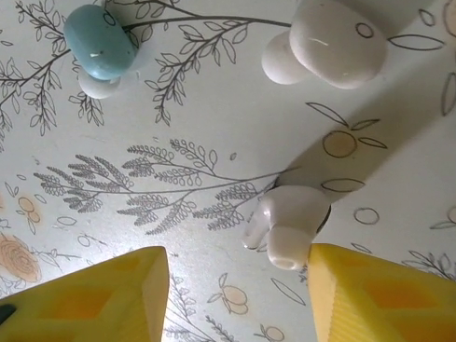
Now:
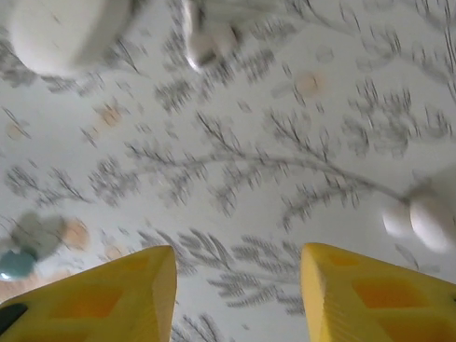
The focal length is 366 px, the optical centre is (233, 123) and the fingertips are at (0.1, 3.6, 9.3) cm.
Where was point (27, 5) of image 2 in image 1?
out of view
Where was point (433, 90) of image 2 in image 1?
out of view
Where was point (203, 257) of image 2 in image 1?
[100, 184]
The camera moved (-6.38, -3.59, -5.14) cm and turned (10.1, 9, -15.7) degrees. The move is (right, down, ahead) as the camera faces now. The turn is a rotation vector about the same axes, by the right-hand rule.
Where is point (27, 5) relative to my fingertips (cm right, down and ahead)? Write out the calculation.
In image 1: out of view, so can't triangulate
Estimated depth ≈ 15.5 cm
Right of the camera ≈ -8.9 cm
Down from the camera ≈ -5.1 cm
From the fingertips = (right, down, depth) - fingertips = (-8.9, -5.1, 15.5) - (0.1, 3.6, 9.3) = (-9.0, -8.7, 6.2) cm
Between the fingers? no
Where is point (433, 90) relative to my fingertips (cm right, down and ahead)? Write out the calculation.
In image 1: out of view, so can't triangulate
Estimated depth ≈ 13.8 cm
Right of the camera = (x - centre x) · depth / focal length = (433 - 233) · 13.8 / 366 = 7.5 cm
Down from the camera = (y - centre y) · depth / focal length = (90 - 123) · 13.8 / 366 = -1.2 cm
From the fingertips = (right, down, depth) - fingertips = (7.5, -1.2, 13.8) - (0.1, 3.6, 9.3) = (7.4, -4.8, 4.5) cm
Between the fingers? no
